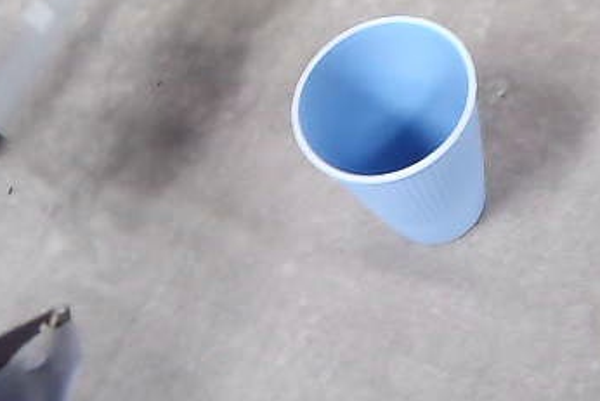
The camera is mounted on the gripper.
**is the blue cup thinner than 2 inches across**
No.

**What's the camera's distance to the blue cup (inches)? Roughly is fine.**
15 inches.

